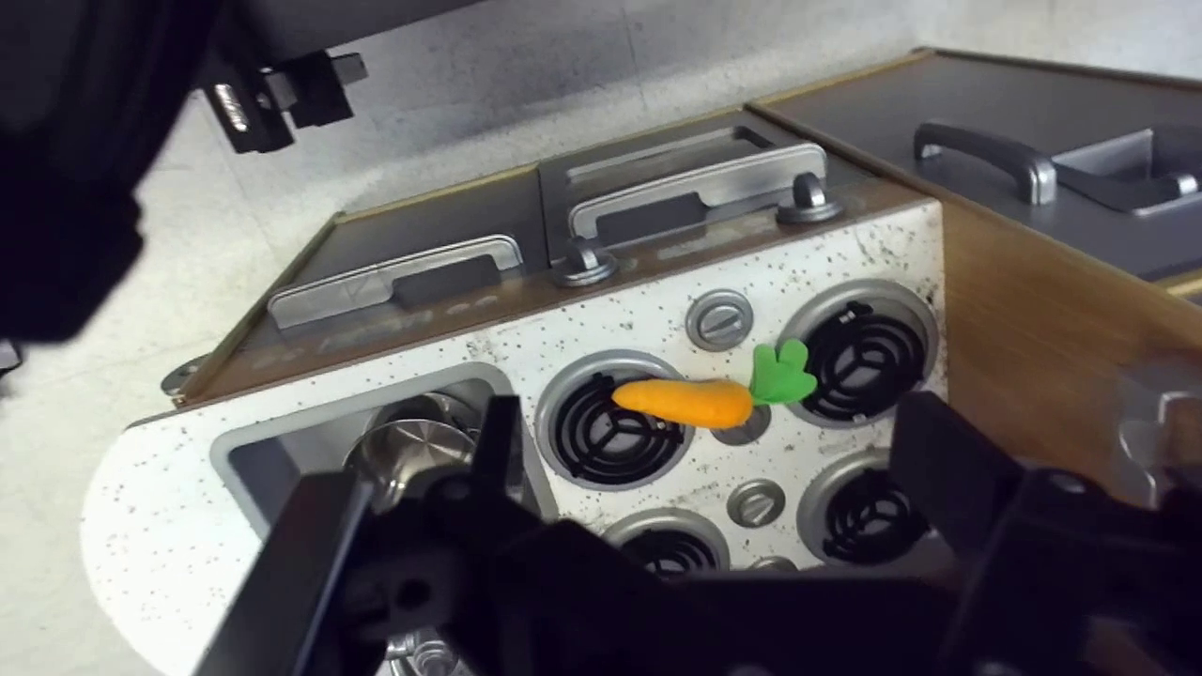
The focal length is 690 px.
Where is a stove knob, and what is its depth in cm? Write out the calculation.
Position in the image: (811, 209)
Edges: (781, 223), (823, 190)
Span in the image = √((823 - 781)² + (223 - 190)²) = 53 px
Actual span ≈ 4.0 cm
Distance = focal length × actual span / span in the image = 690 × 4.0 / 53 = 52.1 cm
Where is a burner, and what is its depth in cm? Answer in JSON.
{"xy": [615, 444], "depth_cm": 58.6}
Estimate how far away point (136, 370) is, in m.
1.184
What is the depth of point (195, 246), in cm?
109.7
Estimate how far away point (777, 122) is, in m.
0.852
